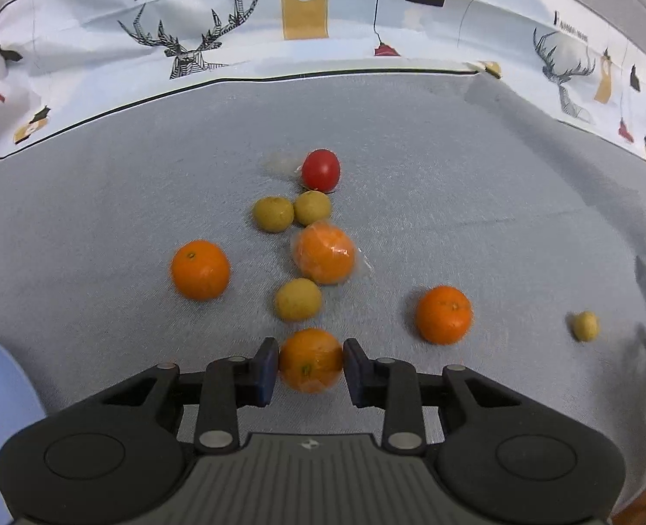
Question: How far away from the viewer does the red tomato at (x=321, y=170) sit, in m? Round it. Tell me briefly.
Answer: About 0.23 m from the camera.

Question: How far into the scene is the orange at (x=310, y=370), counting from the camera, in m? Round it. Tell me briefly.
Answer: About 0.14 m from the camera.

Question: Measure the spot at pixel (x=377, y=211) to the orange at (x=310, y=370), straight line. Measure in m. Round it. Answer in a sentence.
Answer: My estimate is 0.14 m.

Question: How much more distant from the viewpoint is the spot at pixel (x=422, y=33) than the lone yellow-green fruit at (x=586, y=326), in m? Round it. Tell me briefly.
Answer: 0.16 m more distance.

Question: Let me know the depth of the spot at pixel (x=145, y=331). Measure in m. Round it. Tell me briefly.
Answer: Roughly 0.18 m.

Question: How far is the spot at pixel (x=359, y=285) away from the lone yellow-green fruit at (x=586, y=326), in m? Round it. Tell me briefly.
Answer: Around 0.20 m, point to point.

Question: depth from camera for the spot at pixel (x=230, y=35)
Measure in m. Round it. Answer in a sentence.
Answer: I'd say 0.34 m.

